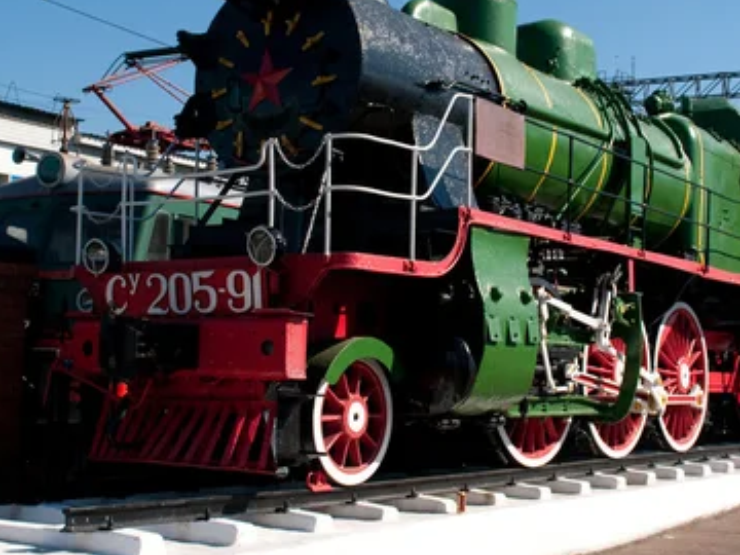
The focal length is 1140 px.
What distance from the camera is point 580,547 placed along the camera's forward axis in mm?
7667

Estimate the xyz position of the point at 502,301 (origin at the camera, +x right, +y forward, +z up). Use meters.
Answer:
(0.92, 7.85, -0.16)

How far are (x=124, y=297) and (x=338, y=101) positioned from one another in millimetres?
1935

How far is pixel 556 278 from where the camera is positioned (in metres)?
9.72

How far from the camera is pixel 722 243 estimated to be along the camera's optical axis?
1251 cm

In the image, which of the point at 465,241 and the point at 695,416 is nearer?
the point at 465,241

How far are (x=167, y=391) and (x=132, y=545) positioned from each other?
2.14 m

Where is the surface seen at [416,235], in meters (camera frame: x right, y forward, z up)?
(0.32, 7.79, 0.29)

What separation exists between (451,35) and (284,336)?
335 cm

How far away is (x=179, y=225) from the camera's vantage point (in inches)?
440

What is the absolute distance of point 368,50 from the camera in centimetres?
770

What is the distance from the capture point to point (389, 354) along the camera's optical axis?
7.42m

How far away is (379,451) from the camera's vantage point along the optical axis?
7.50m

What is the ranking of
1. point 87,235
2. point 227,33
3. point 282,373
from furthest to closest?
1. point 87,235
2. point 227,33
3. point 282,373

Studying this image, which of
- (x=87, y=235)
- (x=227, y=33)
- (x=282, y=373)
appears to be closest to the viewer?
(x=282, y=373)

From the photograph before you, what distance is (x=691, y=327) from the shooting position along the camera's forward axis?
11.4 metres

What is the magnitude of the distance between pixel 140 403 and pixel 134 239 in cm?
370

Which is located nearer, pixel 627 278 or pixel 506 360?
pixel 506 360

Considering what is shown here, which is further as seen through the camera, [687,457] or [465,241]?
[687,457]

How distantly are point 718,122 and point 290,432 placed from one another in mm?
9360

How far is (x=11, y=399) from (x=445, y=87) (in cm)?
367

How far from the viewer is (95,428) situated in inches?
303

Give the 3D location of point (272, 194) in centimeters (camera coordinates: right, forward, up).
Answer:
(-58, 684, 50)
